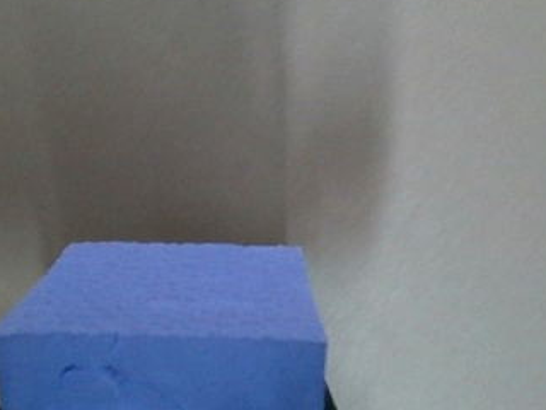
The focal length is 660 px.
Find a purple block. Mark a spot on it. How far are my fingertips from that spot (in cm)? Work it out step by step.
Where the fingertips would meet: at (178, 409), depth ≈ 16.4 cm
Purple block: at (159, 366), depth ≈ 11.2 cm
Ahead = object depth − fingertip depth = 11.2 − 16.4 = -5.2 cm
Right of the fingertips ≈ 0.0 cm
Down from the fingertips ≈ -2.7 cm
Distance = √(ahead² + right² + down²) = √((-5.2)² + 0.0² + (-2.7)²) = 5.9 cm
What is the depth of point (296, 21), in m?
0.173
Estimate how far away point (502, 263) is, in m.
0.185
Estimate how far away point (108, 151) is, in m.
0.181
